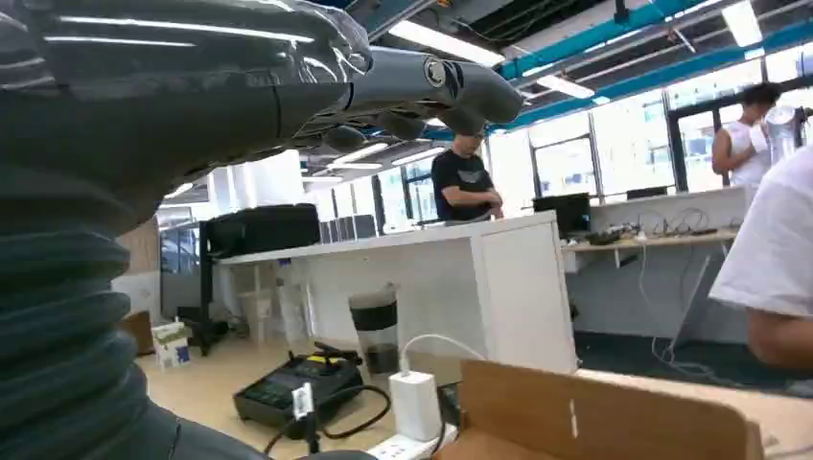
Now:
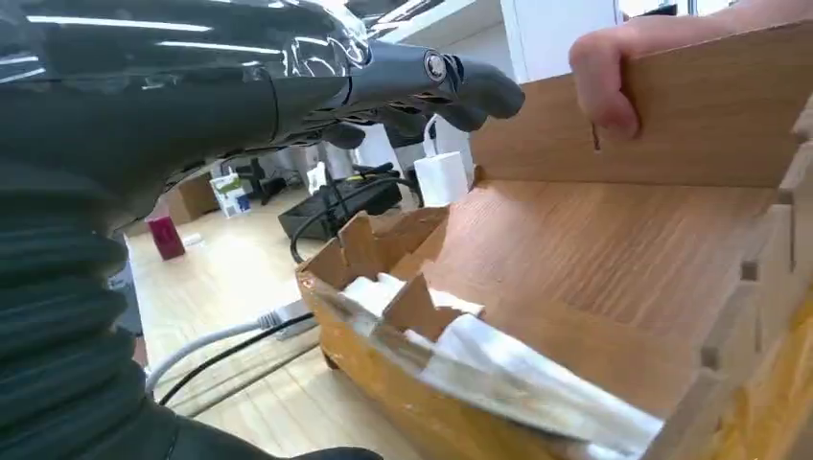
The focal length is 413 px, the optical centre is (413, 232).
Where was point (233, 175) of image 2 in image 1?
[179, 325]
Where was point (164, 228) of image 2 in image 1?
hidden
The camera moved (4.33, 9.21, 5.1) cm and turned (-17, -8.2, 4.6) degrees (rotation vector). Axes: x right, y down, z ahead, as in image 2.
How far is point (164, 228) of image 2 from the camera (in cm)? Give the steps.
Match in image 1: hidden, so can't triangulate
Estimated depth ≈ 74.3 cm
